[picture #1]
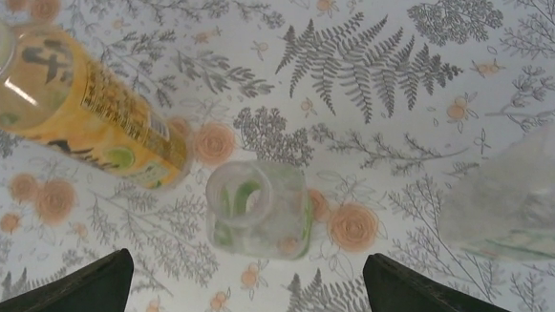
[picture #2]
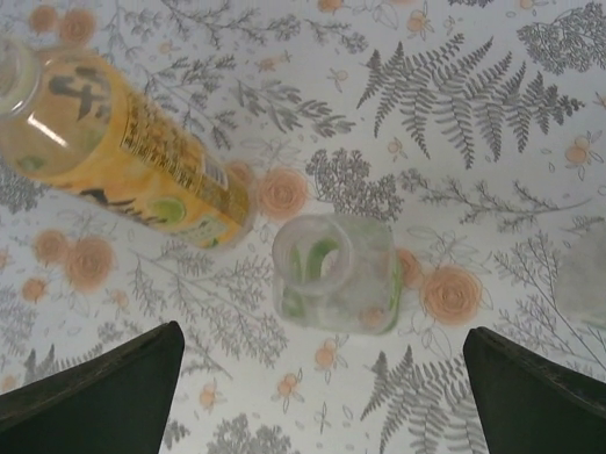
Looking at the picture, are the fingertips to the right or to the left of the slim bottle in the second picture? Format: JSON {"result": "right"}
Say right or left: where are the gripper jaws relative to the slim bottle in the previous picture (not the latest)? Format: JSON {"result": "right"}
